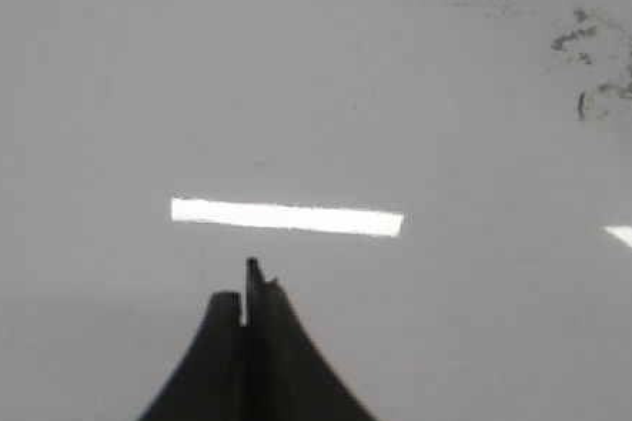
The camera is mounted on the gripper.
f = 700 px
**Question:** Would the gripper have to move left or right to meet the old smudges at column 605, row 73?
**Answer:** Hmm, right.

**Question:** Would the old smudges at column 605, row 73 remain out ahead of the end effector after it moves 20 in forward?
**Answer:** no

